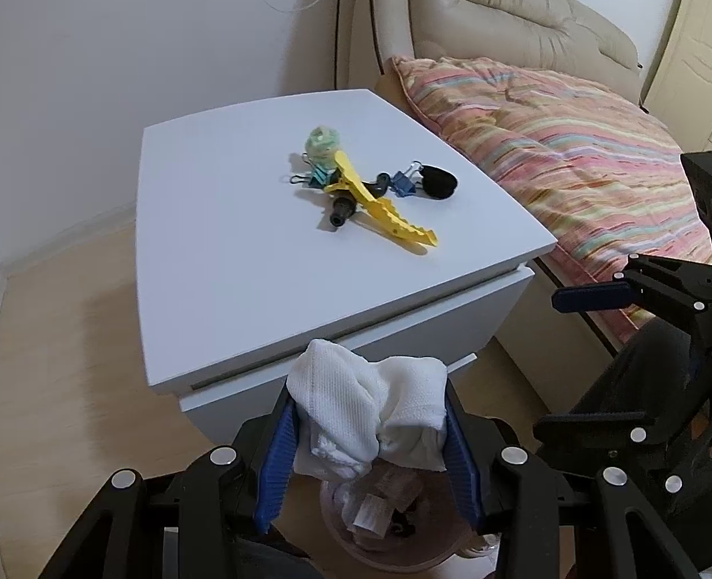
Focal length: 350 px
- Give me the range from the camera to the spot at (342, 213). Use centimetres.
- It's roughly 25.6 centimetres from the lens.
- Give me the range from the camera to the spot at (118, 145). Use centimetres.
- It's roughly 77.8 centimetres from the lens.
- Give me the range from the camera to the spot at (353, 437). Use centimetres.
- It's roughly 9.7 centimetres from the lens.
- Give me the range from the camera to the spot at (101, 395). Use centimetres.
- It's roughly 60.8 centimetres from the lens.
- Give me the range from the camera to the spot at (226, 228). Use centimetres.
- It's roughly 25.5 centimetres from the lens.
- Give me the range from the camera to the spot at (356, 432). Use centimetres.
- It's roughly 9.7 centimetres from the lens.
